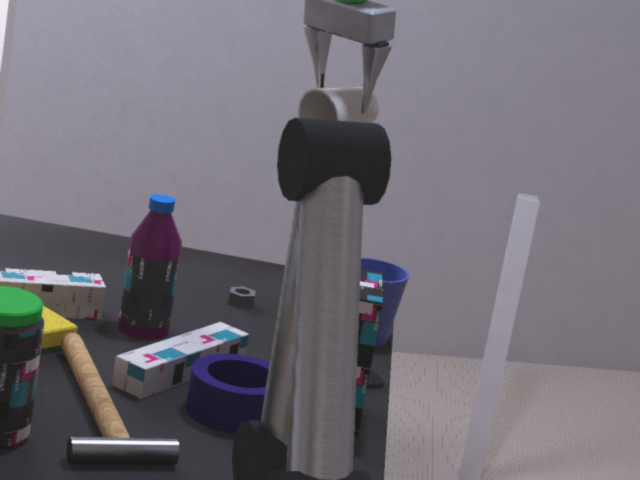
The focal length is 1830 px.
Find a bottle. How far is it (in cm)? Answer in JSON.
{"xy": [151, 273], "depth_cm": 215.0}
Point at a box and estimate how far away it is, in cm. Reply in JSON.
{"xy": [174, 359], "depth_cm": 203.8}
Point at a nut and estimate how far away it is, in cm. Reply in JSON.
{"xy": [241, 297], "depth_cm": 232.5}
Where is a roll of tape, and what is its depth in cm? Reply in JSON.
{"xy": [227, 390], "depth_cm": 195.0}
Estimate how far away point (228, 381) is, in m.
2.04
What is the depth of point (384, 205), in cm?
474.3
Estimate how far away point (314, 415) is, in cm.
151.4
